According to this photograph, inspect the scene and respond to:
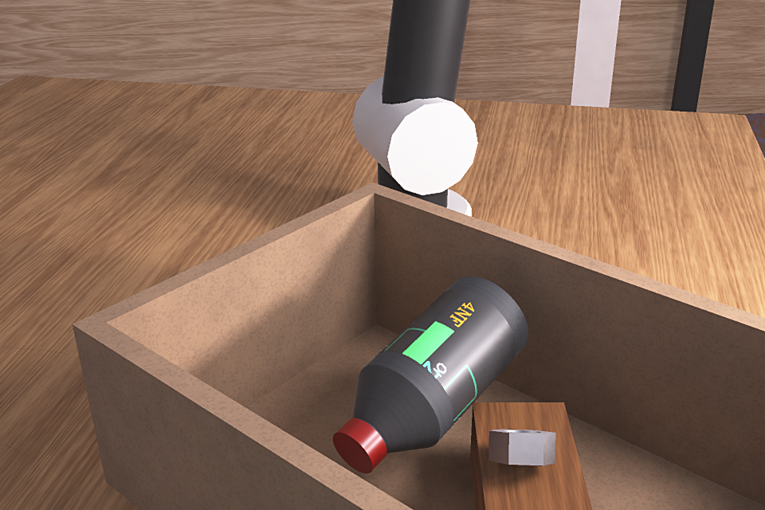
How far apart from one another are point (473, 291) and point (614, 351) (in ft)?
0.328

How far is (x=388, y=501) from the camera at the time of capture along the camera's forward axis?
0.383 meters

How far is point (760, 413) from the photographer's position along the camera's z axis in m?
0.516

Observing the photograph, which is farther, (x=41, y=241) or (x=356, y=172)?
(x=356, y=172)

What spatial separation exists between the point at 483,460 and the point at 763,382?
6.55 inches

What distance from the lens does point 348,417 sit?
24.29 inches

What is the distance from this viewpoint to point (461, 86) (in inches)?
123.30

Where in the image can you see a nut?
(522, 447)

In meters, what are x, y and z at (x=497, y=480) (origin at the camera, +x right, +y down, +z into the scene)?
(0.064, 0.126, 0.494)

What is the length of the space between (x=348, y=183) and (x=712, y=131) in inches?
18.56

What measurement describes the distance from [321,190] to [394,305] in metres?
0.293

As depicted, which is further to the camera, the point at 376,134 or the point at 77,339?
the point at 376,134

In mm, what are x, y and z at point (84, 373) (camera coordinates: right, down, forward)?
(-176, 70, 524)

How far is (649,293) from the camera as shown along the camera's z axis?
537 millimetres

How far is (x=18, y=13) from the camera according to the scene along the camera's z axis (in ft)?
9.447

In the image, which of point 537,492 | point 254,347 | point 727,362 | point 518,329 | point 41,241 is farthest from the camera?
point 41,241

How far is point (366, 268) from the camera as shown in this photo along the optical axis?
686mm

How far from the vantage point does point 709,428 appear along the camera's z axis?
1.784 ft
